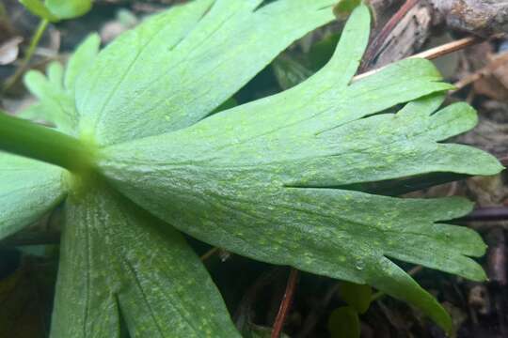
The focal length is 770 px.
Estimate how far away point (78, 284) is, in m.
0.102
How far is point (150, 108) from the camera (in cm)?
11.0
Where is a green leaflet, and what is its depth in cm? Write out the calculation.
Location: (320, 150)
Opposite edges: (100, 164), (495, 173)
Size in pixels = sqrt((495 - 100)**2 + (173 - 164)**2) = 395 px
Real size ~ 5.0 cm
Depth = focal length * real size / size in pixels = 770 * 5.0 / 395 = 9.7 cm
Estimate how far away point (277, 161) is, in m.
0.097
